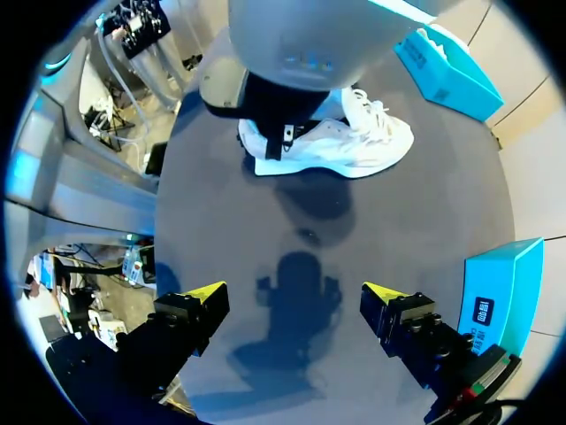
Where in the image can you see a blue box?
(447, 72)

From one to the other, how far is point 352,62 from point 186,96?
1.645 ft

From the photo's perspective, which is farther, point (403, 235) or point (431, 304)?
point (403, 235)

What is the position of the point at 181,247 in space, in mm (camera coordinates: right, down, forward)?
(-209, 55, 295)

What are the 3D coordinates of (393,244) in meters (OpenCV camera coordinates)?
(0.165, 0.045, 0.281)

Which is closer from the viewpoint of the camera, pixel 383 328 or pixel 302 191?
pixel 383 328

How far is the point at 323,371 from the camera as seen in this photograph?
250 mm

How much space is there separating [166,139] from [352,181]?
64.33 inches

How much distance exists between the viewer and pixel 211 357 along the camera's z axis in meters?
0.260

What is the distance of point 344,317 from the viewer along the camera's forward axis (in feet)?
0.874

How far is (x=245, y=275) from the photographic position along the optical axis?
11.18 inches

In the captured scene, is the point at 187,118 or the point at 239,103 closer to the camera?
the point at 239,103

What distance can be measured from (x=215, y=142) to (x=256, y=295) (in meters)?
0.295

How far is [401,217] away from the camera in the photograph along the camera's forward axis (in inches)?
11.29

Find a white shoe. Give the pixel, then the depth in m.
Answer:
(354, 146), 0.249 m

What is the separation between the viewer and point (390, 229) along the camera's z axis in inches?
11.21

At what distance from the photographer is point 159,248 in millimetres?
296

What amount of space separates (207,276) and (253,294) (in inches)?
3.43

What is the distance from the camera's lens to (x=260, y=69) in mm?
79

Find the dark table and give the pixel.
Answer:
[220,220]
